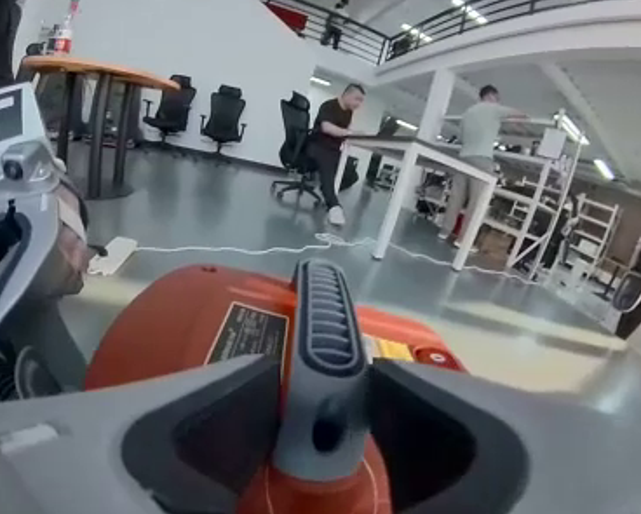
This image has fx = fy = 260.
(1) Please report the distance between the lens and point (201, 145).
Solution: Around 339.8 cm.
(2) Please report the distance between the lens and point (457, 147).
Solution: Around 291.1 cm.
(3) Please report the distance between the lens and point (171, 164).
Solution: Around 251.6 cm.
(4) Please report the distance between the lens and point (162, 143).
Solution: Around 315.8 cm.
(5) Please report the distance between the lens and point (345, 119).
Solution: Around 217.2 cm.
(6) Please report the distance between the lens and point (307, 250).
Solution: Around 137.2 cm.
